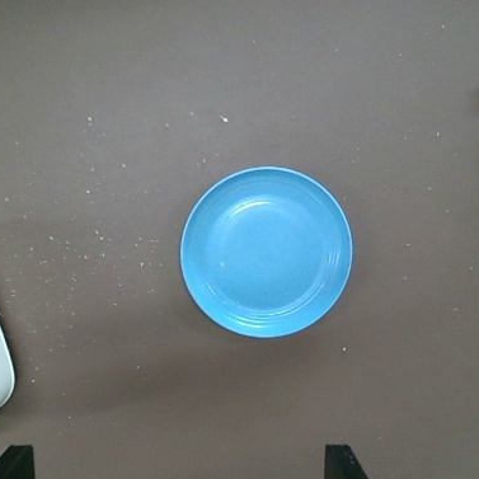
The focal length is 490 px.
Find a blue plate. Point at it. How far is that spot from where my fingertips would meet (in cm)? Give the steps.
Where the fingertips would meet: at (181, 455), depth: about 16.4 cm
Blue plate: at (266, 248), depth: about 58.3 cm
Forward = object depth - fingertip depth = 58.3 - 16.4 = 41.9 cm
Right of the fingertips: about 7.3 cm
Down from the fingertips: about -8.8 cm
Straight-line distance = sqrt(forward^2 + right^2 + down^2) = sqrt(41.9^2 + 7.3^2 + (-8.8)^2) = 43.4 cm
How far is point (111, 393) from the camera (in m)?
0.610
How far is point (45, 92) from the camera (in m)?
0.555
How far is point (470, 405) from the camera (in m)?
0.625
